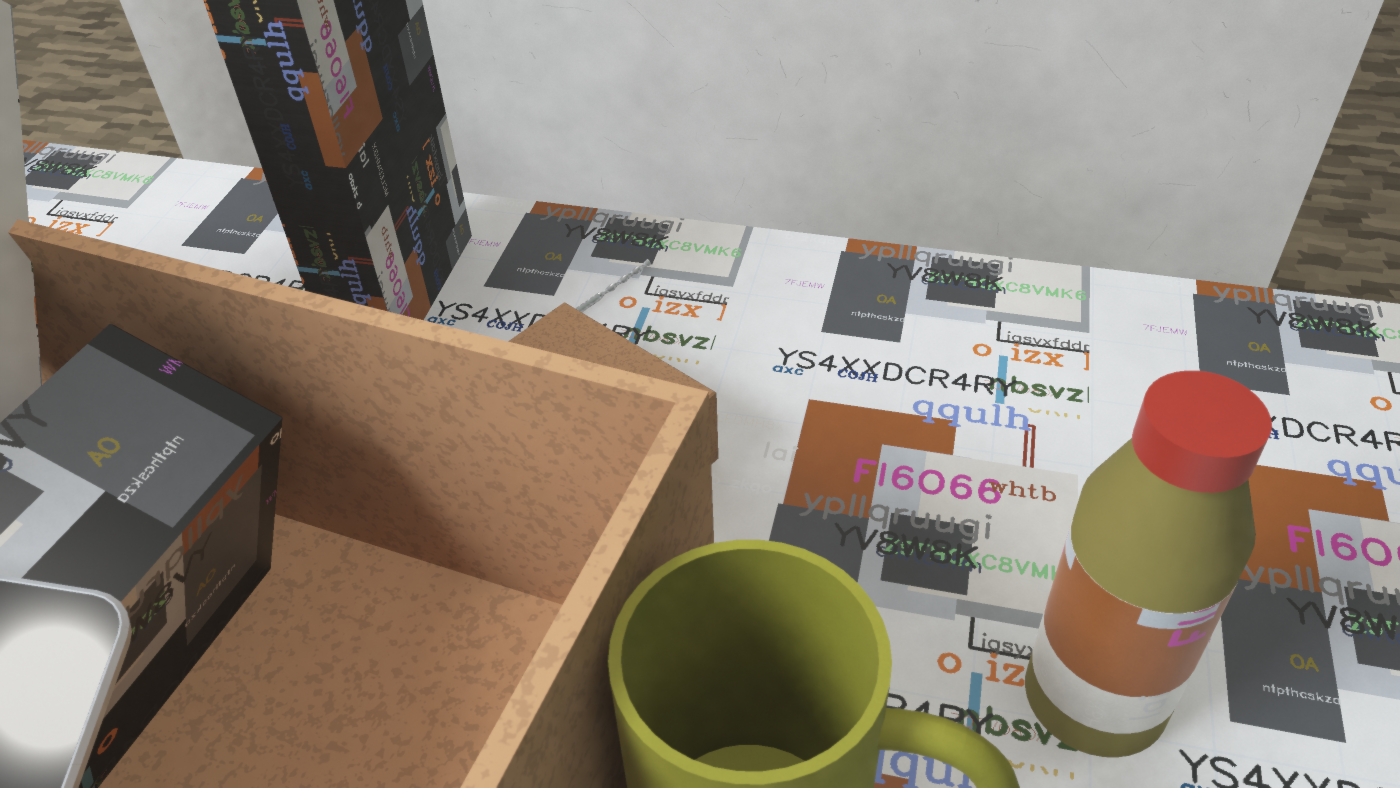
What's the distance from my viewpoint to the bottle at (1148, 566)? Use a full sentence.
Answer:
The bottle at (1148, 566) appears at a camera distance of 30.1 centimetres.
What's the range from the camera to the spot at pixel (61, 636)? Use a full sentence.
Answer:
Judging by eye, the spot at pixel (61, 636) is 27.9 centimetres from the camera.
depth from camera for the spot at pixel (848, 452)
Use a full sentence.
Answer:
The distance from the camera to the spot at pixel (848, 452) is 45.8 centimetres.
